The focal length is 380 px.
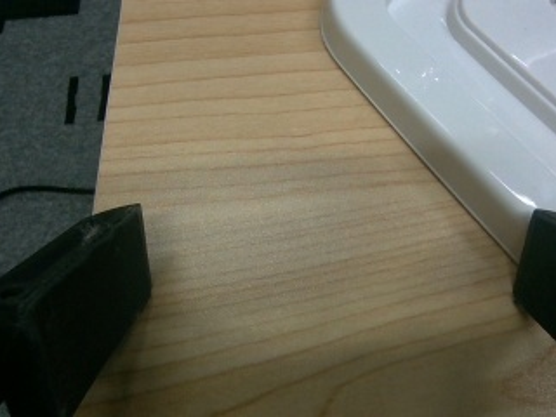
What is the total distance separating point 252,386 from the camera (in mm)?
90

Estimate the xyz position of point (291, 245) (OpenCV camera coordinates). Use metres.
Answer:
(0.004, 0.010, 0.104)

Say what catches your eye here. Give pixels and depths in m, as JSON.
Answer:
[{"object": "white lid", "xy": [485, 112], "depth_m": 0.105}]

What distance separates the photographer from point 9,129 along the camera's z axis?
2.749 feet

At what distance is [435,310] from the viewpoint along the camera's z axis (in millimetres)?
95

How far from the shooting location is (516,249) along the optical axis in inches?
3.78

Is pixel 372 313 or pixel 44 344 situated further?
pixel 372 313

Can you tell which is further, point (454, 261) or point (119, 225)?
point (454, 261)

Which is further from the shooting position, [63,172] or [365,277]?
[63,172]

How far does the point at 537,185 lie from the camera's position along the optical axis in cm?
9.4

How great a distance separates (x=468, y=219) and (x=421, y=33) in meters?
0.067

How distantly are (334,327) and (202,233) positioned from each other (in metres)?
0.044

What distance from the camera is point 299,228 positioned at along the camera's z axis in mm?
106

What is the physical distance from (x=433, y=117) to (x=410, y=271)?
44mm

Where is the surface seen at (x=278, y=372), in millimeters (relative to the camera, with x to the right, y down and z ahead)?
(0, 40, 91)

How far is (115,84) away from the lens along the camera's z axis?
0.425ft

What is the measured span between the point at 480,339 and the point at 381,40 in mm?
91

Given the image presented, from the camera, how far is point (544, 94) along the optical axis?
114 millimetres
